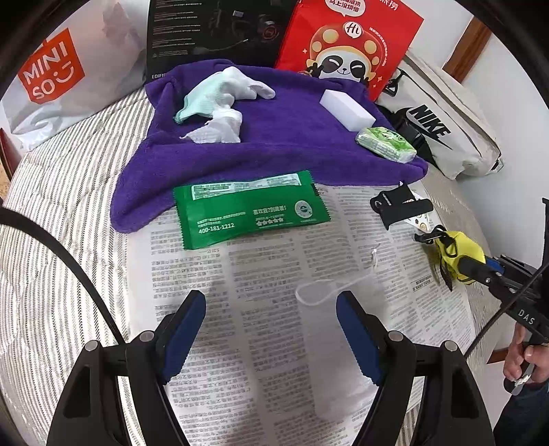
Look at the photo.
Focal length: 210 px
**Question:** Point to a green wet-wipe packet.
**Answer:** (247, 209)

**Question:** Need depth of pixel (312, 129) from the camera. No need to be exact. Write numbers in words.
**Answer:** Twenty-four centimetres.

**Question:** Do you see a white sponge block anywhere? (Y/N)
**Answer:** Y.

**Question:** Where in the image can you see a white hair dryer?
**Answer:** No white hair dryer in this image.

**Question:** Any idea how far pixel (176, 258) is from the green tissue pack seen at (385, 144)? No need to be exact. Write numbers in words.
**Answer:** Twenty-seven centimetres.

